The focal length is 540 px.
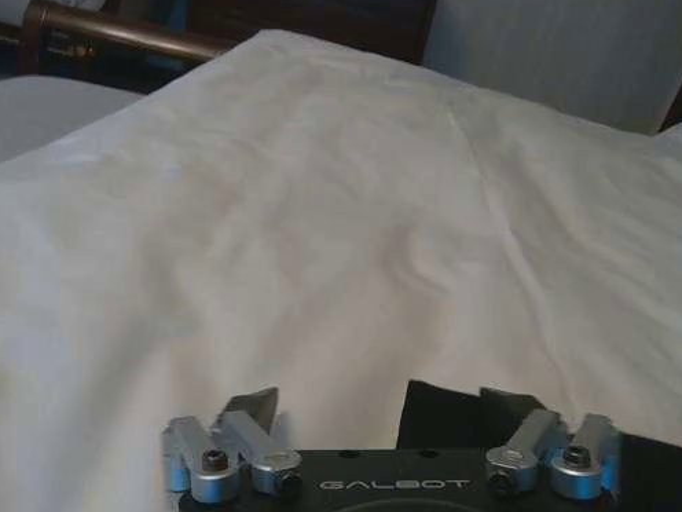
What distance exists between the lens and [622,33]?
304.3cm

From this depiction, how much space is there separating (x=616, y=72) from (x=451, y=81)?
8.076ft

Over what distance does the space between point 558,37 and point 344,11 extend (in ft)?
4.262

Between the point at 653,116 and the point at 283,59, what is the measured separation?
3001mm

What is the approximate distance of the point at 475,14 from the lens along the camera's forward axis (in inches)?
119.10

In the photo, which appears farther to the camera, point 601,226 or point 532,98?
point 532,98

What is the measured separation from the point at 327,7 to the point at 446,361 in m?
2.607

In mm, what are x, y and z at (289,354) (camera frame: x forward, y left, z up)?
(261, 25, -47)

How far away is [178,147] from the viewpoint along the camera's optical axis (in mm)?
480

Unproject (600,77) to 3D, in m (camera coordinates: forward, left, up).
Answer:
(3.149, -1.502, 1.031)

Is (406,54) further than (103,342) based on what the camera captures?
Yes

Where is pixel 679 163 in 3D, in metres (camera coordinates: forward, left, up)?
(0.901, -0.568, 0.155)

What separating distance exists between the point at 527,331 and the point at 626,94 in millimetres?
3412

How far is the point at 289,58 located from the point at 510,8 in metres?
2.422

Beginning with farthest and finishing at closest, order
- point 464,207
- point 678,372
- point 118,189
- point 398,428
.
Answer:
1. point 464,207
2. point 118,189
3. point 678,372
4. point 398,428

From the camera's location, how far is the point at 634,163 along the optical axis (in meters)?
0.829

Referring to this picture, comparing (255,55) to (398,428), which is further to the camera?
(255,55)

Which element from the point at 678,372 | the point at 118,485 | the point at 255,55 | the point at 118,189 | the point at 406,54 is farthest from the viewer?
the point at 406,54

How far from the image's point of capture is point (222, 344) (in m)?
0.257

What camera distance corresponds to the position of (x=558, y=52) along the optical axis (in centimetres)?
310.1

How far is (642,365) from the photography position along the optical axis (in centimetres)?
31.6

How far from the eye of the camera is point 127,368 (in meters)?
0.229

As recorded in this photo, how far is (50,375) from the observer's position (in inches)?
8.51
